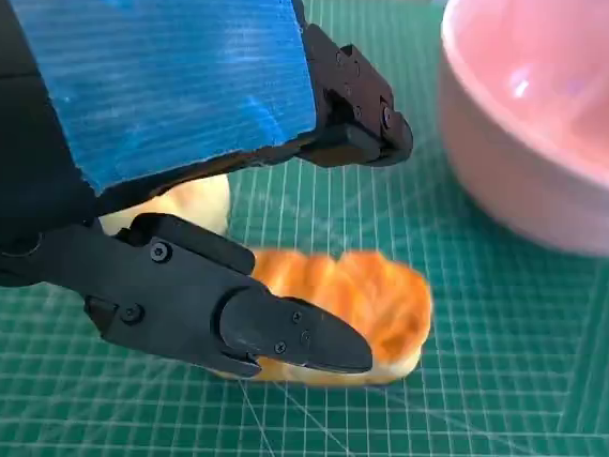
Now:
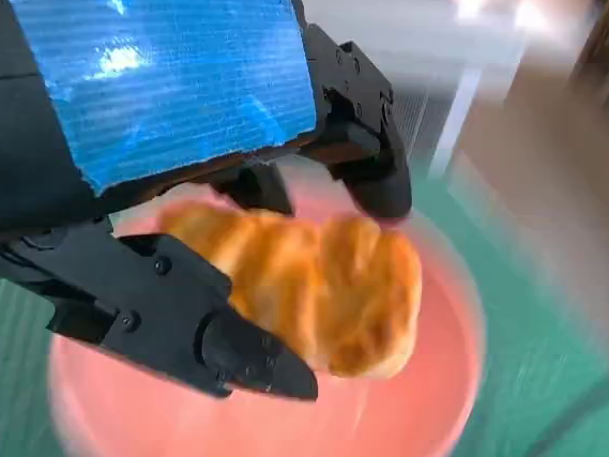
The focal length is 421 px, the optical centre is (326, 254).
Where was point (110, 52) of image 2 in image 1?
moved
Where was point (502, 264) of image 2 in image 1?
out of view
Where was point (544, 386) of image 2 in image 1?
out of view
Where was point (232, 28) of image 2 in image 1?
moved
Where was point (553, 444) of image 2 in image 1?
out of view
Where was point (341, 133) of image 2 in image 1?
on the gripper
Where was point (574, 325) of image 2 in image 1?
out of view
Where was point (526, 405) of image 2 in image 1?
out of view
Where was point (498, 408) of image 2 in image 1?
out of view
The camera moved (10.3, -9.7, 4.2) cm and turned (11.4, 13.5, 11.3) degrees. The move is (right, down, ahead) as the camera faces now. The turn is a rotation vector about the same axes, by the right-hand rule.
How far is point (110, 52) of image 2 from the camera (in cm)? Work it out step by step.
Same point in image 1: it moved, so can't triangulate
Estimated depth ~ 5.5 cm
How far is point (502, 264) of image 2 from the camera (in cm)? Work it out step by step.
Same point in image 1: out of view, so can't triangulate
Estimated depth ~ 39.3 cm
